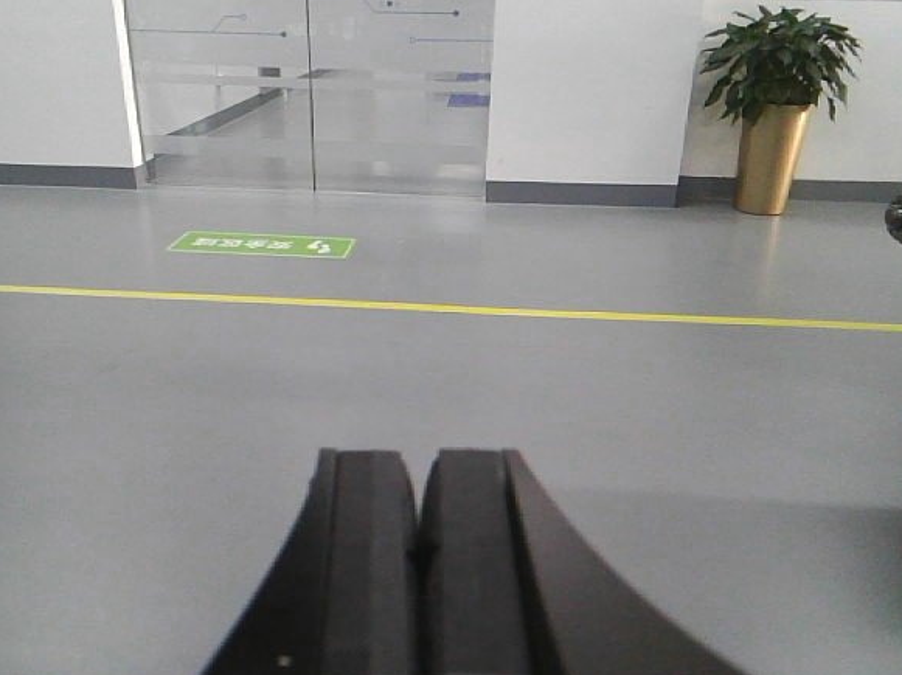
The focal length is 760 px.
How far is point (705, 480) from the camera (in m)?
1.675
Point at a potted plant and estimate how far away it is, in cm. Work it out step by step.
Pixel: (780, 62)
Endpoints: (737, 207), (792, 10)
Size in the image = √((792 − 737)² + (207 − 10)²) = 205 px
Real size ≈ 90.7 cm
Distance from the camera = focal length × real size / size in the image = 760 × 90.7 / 205 = 336.3 cm
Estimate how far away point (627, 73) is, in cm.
363.7
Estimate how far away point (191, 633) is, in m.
1.274
